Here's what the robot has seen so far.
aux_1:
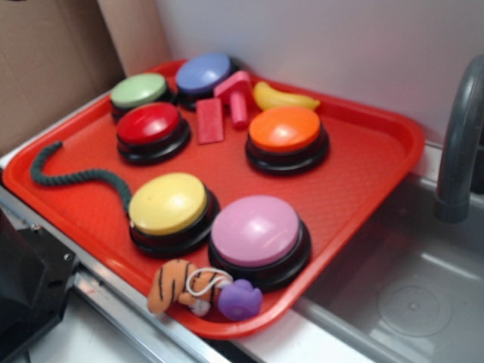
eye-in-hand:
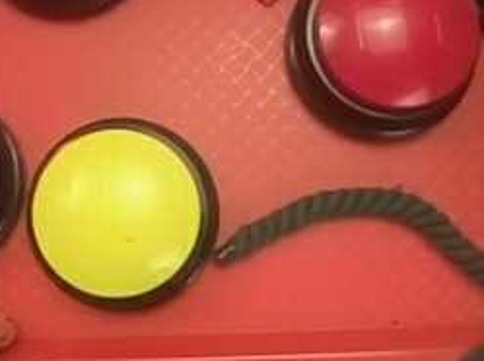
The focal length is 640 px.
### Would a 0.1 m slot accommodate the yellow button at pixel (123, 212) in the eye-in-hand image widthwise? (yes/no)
Yes.

